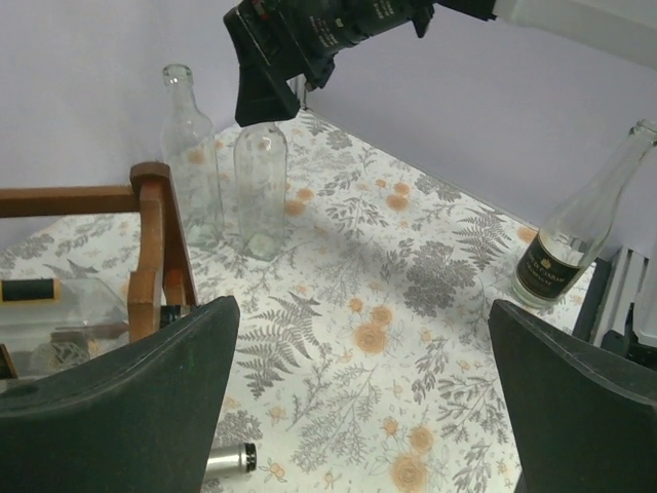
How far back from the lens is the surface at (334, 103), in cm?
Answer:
It's about 96.8 centimetres away.
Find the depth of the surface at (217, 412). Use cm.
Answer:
Roughly 13.3 centimetres from the viewpoint.
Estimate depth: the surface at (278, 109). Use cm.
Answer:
It's roughly 42.5 centimetres from the lens.
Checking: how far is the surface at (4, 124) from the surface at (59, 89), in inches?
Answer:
~3.0 inches
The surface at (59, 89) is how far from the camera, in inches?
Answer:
It's about 23.4 inches away.
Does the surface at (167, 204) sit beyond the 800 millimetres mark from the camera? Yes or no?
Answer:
No
